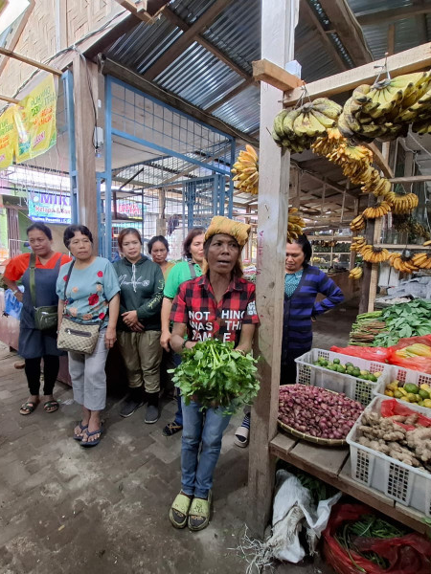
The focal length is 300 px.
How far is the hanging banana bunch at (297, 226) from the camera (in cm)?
239.8
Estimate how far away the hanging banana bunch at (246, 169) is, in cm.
215.2
